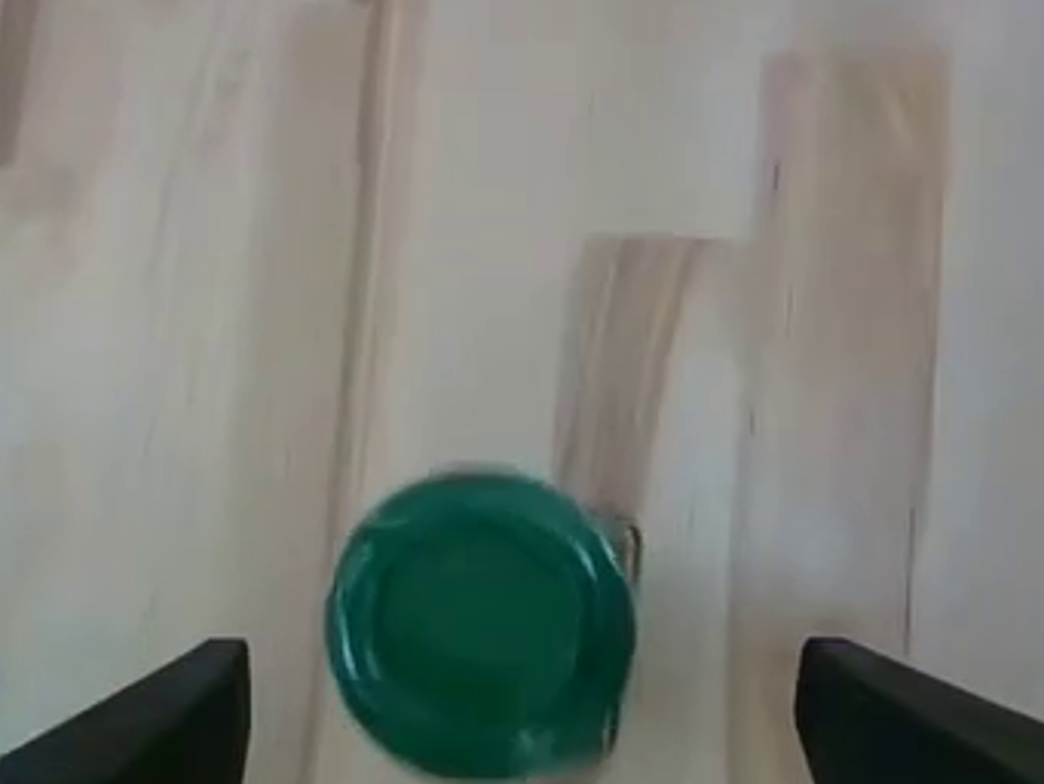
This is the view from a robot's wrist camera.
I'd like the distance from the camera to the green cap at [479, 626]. 5.5 in.
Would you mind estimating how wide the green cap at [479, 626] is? 1.8 in.
